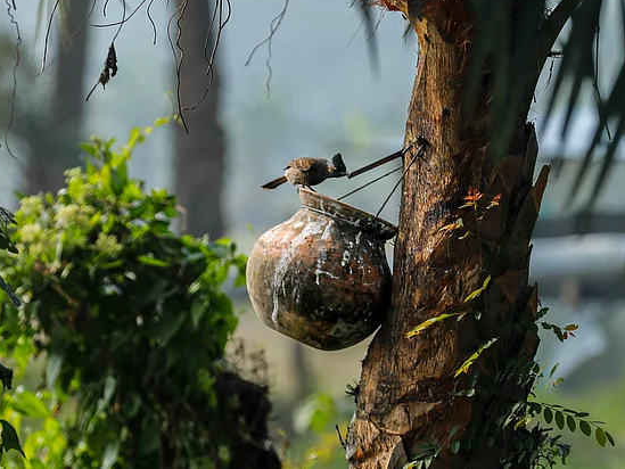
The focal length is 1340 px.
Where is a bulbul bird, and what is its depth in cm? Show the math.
Location: (310, 172)
Opposite edges: (262, 186), (344, 164)
Apparent span = √((344 − 262)² + (186 − 164)²) = 85 px
Real span ≈ 17.0 cm
Distance = focal length × real span ÷ apparent span = 1340 × 17.0 ÷ 85 = 268.0 cm
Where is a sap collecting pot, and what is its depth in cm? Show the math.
Location: (322, 273)
Opposite edges: (296, 339), (348, 206)
Apparent span = √((348 − 296)² + (339 − 206)²) = 143 px
Real span ≈ 27.4 cm
Distance = focal length × real span ÷ apparent span = 1340 × 27.4 ÷ 143 = 256.8 cm
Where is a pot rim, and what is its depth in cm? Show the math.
Location: (346, 214)
Opposite edges: (298, 194), (396, 233)
Apparent span = √((396 − 298)² + (233 − 194)²) = 105 px
Real span ≈ 20.5 cm
Distance = focal length × real span ÷ apparent span = 1340 × 20.5 ÷ 105 = 261.6 cm
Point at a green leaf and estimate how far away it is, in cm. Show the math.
Location: (429, 323)
Opposite edges: (405, 335), (462, 313)
Apparent span = √((462 − 405)² + (335 − 313)²) = 61 px
Real span ≈ 11.1 cm
Distance = focal length × real span ÷ apparent span = 1340 × 11.1 ÷ 61 = 243.8 cm
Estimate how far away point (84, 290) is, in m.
3.255
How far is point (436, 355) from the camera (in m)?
2.490
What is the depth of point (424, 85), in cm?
253.0
